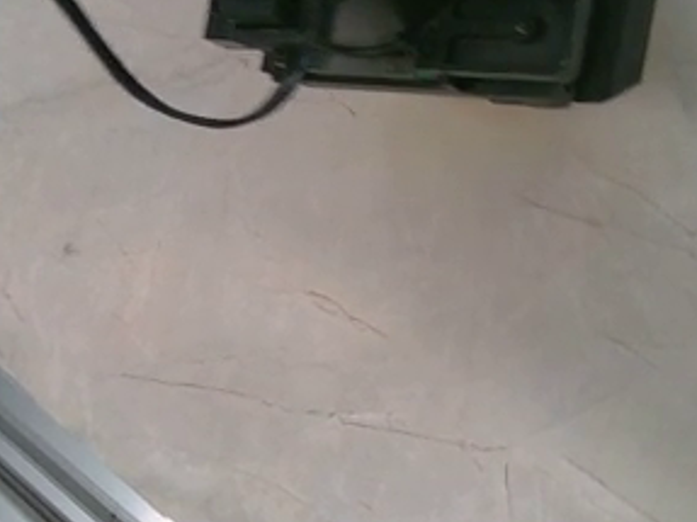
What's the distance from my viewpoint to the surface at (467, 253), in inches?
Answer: 12.4 inches
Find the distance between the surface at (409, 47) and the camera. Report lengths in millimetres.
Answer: 221 millimetres
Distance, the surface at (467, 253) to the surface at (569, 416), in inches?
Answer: 2.4 inches
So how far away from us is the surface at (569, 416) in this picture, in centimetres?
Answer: 29.2 centimetres
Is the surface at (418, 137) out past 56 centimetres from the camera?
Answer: no
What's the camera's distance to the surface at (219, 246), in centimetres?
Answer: 34.3 centimetres
